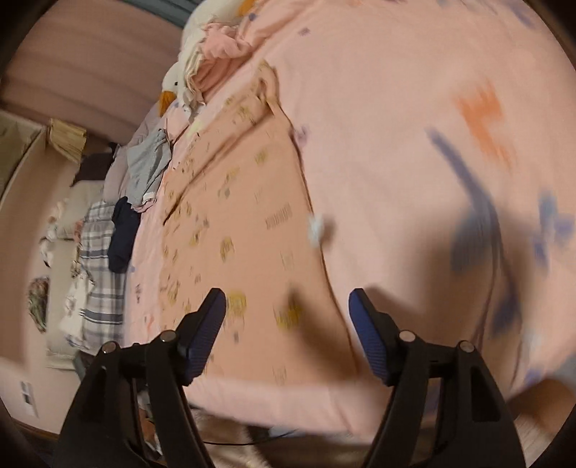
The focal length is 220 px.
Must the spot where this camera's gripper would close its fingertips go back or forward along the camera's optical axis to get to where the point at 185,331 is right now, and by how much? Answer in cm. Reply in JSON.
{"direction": "back", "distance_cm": 5.5}

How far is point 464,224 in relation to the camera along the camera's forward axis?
9.3cm

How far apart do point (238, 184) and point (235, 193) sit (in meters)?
0.012

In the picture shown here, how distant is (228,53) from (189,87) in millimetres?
141

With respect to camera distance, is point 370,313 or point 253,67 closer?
point 370,313

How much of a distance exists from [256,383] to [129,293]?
726mm

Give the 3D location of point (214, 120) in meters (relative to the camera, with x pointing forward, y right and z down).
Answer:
(0.401, -0.156, -0.242)

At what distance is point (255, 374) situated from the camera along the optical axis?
16.7 cm

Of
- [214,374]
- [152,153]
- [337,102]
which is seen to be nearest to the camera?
[337,102]

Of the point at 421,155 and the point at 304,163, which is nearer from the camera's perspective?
the point at 421,155

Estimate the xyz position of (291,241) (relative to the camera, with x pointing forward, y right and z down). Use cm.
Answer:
(17.3, 0.2, 0.5)

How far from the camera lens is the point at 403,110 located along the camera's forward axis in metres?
0.132

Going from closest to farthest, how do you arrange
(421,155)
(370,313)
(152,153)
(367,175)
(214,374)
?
(370,313) → (421,155) → (367,175) → (214,374) → (152,153)

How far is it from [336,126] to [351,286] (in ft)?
0.439

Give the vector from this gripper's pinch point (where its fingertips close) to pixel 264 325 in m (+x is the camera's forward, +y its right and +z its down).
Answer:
(0.043, -0.021, 0.038)

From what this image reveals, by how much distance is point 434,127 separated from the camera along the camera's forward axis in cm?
11.3

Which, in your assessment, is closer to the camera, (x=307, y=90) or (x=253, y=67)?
(x=307, y=90)

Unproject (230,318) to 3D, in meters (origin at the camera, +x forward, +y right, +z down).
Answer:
(0.205, -0.058, 0.082)

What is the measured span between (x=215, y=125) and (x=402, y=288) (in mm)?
430

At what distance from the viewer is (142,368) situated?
55 mm

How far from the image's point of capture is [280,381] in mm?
149

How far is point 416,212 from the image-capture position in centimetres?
11.5

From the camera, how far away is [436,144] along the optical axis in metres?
0.111

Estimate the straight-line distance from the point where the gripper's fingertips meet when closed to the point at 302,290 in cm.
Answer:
2.8

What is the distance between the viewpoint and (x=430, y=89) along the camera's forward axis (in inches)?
4.57

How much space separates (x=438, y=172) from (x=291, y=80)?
237 mm

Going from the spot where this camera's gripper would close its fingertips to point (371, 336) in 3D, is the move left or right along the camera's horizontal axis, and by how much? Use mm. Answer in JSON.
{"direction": "right", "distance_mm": 33}
